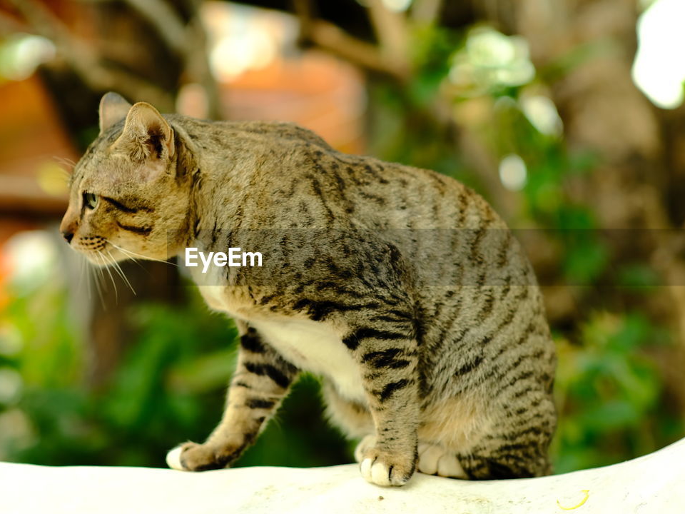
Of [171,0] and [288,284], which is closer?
[288,284]

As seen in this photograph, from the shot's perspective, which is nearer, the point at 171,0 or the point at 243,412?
the point at 243,412

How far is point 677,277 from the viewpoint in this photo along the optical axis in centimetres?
429

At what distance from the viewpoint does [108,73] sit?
402 cm

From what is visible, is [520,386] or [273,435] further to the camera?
[273,435]

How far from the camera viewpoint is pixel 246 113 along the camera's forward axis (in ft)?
23.5

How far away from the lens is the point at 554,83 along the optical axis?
446 centimetres

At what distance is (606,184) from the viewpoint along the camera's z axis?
4.38 metres

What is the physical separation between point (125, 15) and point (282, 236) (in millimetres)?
3108

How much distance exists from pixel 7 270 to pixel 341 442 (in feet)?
13.8

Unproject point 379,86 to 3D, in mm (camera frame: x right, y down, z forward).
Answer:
(230, -1056, 4639)

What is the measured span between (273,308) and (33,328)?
410 cm

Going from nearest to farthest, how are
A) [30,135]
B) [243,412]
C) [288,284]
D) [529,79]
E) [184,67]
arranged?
1. [288,284]
2. [243,412]
3. [529,79]
4. [184,67]
5. [30,135]

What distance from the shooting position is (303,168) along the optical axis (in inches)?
81.5

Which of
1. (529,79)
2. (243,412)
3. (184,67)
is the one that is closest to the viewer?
(243,412)

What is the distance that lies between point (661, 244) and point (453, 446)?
263 cm

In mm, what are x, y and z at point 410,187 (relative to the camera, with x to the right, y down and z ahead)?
(199, -204, 2209)

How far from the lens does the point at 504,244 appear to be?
2288 mm

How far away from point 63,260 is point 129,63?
6.81 feet

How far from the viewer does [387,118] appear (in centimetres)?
506

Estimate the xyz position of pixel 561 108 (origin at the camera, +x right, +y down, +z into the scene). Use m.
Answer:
(1.30, -0.88, 4.52)

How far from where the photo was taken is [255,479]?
1978 millimetres

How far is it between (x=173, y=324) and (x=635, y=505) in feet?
9.06
